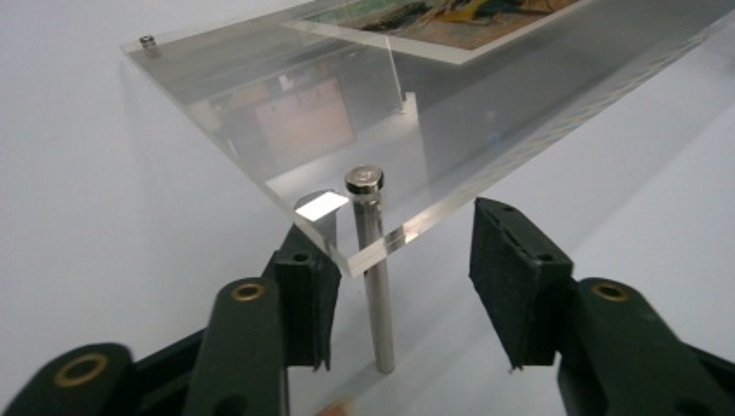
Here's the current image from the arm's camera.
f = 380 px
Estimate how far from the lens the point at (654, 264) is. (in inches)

5.6

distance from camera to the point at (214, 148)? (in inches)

7.1

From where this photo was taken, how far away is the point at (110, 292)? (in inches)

5.2

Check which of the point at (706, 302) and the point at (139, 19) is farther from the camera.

point at (139, 19)

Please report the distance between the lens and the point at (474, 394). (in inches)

4.4

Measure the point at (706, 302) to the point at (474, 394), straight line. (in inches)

3.6

